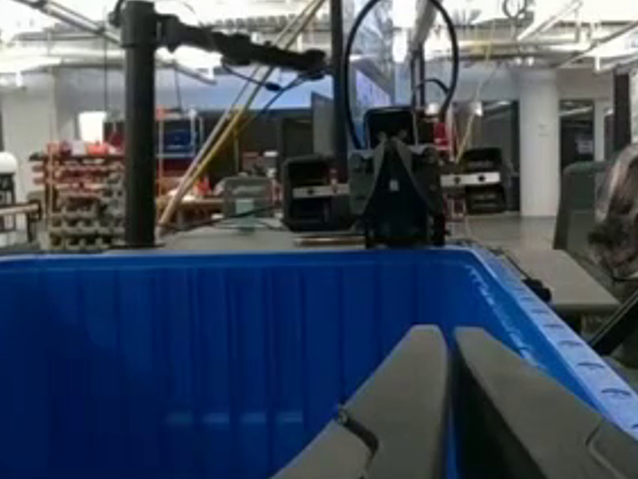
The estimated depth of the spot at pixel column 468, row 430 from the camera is 88 mm.
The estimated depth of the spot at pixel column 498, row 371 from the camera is 87 mm.
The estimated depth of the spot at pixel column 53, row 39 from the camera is 5358 mm.
